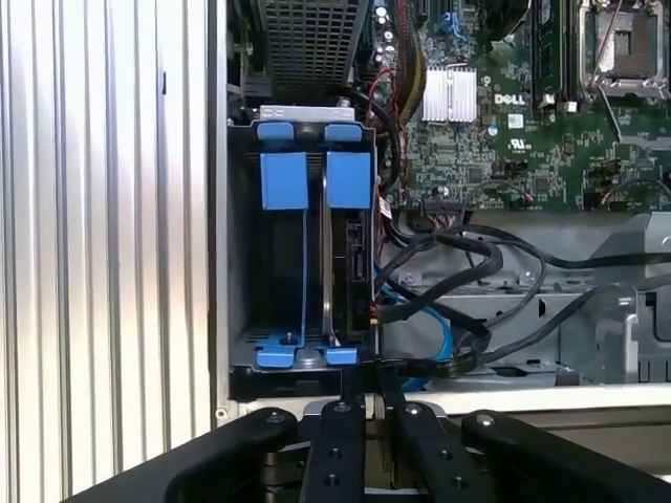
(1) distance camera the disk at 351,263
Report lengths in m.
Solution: 0.201 meters
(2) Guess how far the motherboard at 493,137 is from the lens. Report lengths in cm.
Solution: 34.3 centimeters
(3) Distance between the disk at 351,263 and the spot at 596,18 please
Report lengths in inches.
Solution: 13.1 inches
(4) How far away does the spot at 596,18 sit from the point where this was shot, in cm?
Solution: 35.0 centimeters
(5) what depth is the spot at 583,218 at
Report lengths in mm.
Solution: 364 millimeters
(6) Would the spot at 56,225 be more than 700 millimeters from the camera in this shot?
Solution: no
